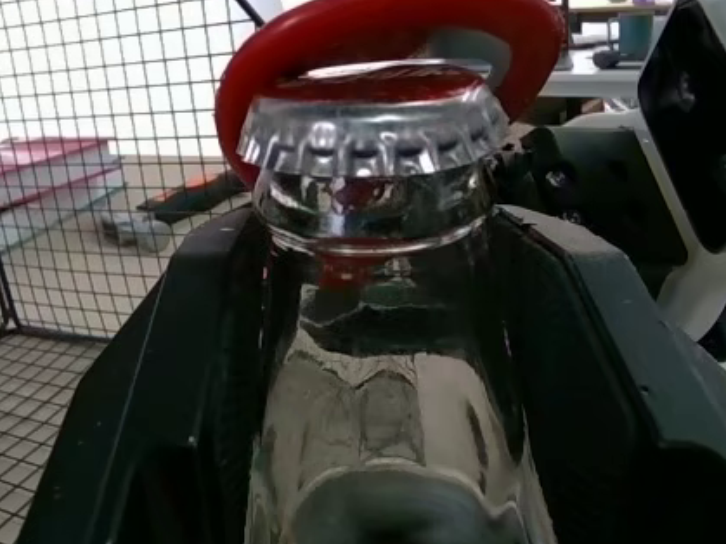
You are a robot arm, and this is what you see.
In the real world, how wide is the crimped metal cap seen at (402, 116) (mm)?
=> 13
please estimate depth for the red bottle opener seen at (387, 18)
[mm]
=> 75
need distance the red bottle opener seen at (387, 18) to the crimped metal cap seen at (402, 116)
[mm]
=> 11
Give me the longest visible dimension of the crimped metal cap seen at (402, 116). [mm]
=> 32
